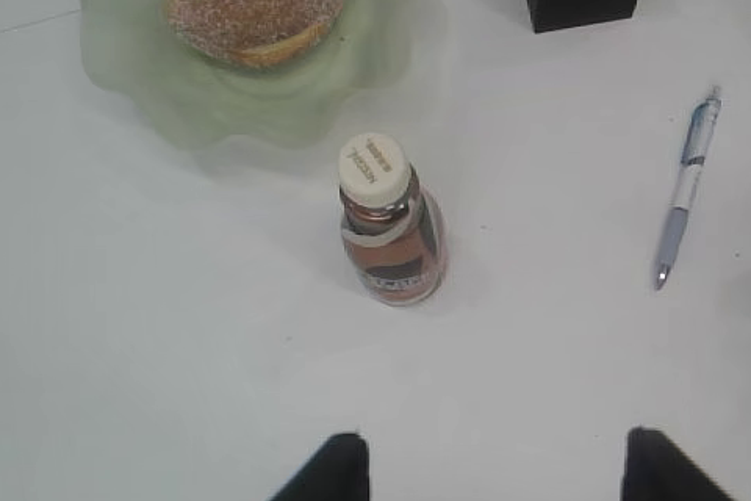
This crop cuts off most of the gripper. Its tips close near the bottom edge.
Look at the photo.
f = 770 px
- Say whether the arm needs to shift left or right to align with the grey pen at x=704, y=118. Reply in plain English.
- Hmm, right.
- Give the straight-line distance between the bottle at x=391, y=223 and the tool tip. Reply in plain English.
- My estimate: 25.9 centimeters.
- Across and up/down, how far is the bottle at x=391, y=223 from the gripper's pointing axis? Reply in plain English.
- It's 4.7 centimeters to the left and 3.2 centimeters down in the gripper's frame.
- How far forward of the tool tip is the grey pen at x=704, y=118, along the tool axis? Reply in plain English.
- 42.2 centimeters.
